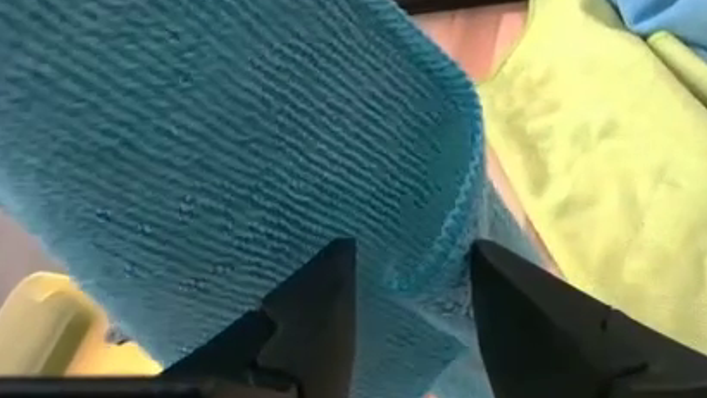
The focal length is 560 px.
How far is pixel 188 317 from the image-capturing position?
0.110m

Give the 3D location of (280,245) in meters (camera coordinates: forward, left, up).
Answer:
(0.106, 0.014, -0.009)

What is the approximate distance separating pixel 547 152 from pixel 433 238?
0.272m

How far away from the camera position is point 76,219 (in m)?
0.096

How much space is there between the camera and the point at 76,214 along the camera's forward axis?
3.76 inches

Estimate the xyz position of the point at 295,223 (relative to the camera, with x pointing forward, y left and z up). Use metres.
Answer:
(0.105, 0.011, -0.004)

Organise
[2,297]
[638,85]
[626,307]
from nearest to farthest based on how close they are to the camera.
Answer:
[626,307] < [638,85] < [2,297]

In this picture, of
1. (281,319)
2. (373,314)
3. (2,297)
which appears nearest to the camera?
(281,319)

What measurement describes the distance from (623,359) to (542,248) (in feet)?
0.913

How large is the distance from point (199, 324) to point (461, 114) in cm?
6.5

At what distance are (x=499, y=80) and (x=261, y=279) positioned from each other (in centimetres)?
34.1

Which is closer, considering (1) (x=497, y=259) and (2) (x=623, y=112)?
(1) (x=497, y=259)

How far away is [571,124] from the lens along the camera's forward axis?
1.179 ft

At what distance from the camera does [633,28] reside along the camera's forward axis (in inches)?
14.11

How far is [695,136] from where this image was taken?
30.8cm

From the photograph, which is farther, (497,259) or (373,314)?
(373,314)

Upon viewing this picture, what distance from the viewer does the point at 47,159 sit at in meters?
0.089

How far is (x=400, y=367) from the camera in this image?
13.0 cm

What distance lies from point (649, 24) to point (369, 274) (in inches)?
12.87

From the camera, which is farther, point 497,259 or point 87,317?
point 87,317

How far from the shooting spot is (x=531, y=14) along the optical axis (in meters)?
0.427

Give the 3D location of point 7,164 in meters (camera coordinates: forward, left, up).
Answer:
(0.090, 0.055, 0.006)

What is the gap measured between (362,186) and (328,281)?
0.95 inches
